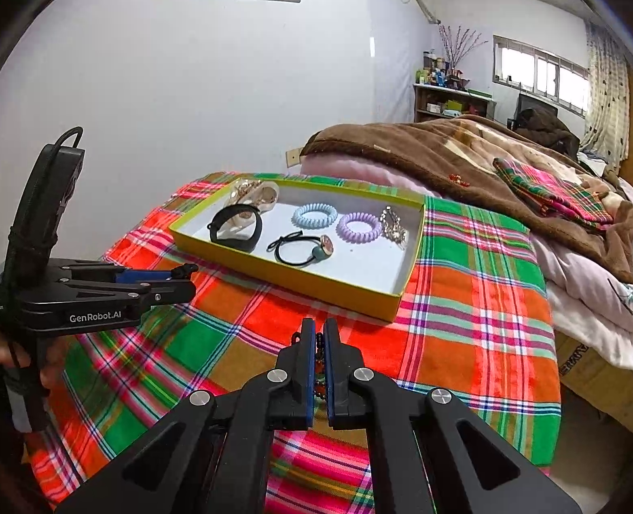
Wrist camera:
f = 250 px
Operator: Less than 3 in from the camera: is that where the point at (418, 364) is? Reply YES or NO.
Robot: NO.
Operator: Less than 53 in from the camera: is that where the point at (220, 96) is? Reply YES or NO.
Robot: YES.
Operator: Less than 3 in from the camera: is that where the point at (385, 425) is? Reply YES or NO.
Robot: YES.
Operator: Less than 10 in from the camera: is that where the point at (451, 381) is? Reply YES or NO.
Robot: YES.
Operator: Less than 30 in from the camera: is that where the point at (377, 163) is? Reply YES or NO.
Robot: YES.
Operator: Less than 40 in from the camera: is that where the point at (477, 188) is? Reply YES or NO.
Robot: YES.
